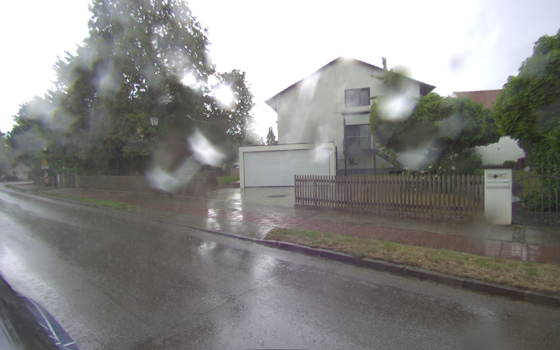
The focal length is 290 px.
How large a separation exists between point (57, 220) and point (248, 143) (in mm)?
13427

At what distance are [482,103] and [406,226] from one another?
23.0ft

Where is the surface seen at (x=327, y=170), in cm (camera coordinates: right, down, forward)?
(315, -20, 1761)

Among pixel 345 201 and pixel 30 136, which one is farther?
pixel 30 136

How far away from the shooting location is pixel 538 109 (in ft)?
21.4

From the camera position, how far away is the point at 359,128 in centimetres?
2299

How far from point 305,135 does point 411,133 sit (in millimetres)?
13167

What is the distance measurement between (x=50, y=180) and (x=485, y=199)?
38.9m

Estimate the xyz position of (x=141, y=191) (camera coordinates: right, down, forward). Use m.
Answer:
(-8.30, 1.05, 18.07)

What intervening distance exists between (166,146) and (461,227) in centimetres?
1724

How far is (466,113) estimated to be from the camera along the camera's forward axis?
10.5 metres

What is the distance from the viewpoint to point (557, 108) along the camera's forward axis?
6.41 m

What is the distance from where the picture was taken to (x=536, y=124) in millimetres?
6678

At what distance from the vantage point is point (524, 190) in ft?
21.1

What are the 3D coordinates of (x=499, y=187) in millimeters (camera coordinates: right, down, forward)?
(5111, 295, 6649)

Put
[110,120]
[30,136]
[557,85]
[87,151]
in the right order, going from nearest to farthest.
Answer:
[557,85] < [110,120] < [87,151] < [30,136]

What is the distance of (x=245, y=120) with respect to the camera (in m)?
21.7

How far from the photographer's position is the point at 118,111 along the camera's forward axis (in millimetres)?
19288

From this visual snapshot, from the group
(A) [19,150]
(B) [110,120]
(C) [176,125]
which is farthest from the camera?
(A) [19,150]

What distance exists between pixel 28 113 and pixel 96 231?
147ft

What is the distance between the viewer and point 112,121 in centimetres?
1944

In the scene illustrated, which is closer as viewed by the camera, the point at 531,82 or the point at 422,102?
the point at 531,82

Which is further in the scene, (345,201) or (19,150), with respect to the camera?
(19,150)
